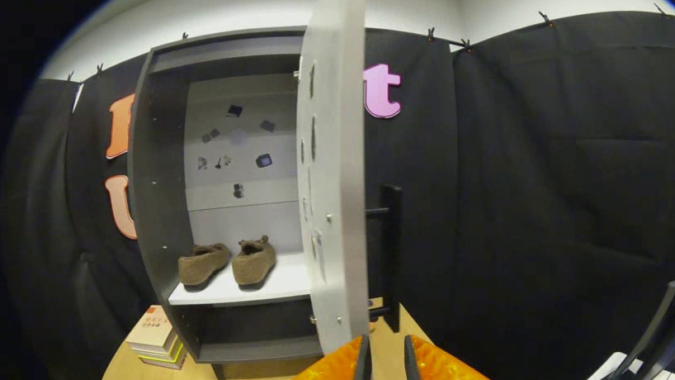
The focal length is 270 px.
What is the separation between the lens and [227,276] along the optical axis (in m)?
0.575

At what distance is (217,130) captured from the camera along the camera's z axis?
71.4 cm

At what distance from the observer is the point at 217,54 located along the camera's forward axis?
45.9 centimetres

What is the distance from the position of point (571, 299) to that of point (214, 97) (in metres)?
1.282

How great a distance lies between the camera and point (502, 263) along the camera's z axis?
0.813 meters

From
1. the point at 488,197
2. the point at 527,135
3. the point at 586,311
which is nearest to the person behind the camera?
the point at 586,311

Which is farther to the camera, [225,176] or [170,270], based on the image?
[225,176]

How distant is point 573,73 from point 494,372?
53.53 inches

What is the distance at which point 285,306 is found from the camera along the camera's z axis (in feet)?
2.380

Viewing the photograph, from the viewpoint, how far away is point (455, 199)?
97.8 cm

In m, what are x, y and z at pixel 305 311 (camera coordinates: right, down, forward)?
(-0.103, 0.385, 0.692)

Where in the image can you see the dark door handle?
(390, 248)

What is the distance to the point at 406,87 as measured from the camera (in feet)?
3.006

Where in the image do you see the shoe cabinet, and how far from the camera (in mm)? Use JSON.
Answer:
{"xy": [158, 192], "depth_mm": 503}

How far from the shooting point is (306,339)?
0.550m

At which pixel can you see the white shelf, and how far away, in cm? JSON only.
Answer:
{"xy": [279, 287], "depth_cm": 50.9}

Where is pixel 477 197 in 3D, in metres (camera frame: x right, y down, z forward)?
(0.522, 0.022, 0.922)

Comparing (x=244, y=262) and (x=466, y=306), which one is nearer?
(x=244, y=262)

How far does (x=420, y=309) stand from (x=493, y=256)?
0.414m

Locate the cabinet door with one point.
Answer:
[333,166]

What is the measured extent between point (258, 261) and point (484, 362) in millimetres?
1076
